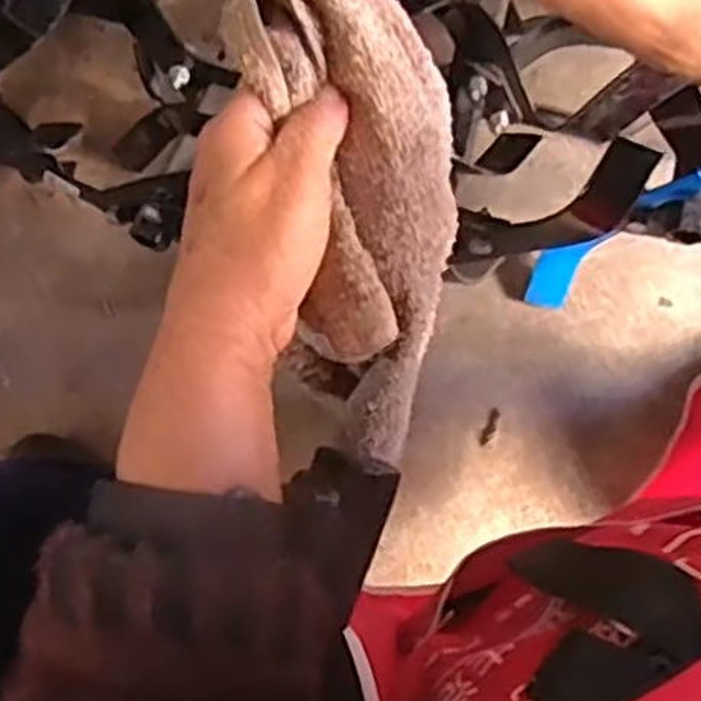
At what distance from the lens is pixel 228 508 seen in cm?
33.4

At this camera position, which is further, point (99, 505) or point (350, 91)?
point (350, 91)

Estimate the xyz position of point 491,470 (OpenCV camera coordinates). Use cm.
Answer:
(13.1, 11.2, 88.5)

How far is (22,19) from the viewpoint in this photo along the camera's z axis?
65.8 centimetres

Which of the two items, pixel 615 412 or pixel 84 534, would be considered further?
pixel 615 412

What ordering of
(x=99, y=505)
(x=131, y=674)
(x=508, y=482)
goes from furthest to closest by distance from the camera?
(x=508, y=482), (x=99, y=505), (x=131, y=674)

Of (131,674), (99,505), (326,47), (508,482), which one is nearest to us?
(131,674)

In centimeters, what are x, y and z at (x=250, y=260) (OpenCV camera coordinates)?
(-3.6, -3.2, 34.1)

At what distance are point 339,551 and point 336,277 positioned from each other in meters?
0.110

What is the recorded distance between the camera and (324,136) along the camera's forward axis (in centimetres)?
36.8

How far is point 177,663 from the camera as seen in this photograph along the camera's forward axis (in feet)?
1.001

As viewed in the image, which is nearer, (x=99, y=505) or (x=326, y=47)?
(x=99, y=505)

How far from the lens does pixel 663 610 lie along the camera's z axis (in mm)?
337

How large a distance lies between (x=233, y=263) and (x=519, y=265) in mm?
628

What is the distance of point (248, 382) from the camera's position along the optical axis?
35.1cm

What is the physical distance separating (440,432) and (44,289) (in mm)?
399

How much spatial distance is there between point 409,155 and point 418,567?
54.9cm

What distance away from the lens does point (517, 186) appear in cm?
97.4

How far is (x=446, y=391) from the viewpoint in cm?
89.6

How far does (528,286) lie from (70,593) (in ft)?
2.270

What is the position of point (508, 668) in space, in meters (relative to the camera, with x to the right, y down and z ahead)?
(0.063, 0.126, 0.375)

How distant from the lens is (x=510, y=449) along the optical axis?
2.924 ft

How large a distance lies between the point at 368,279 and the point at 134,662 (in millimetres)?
174
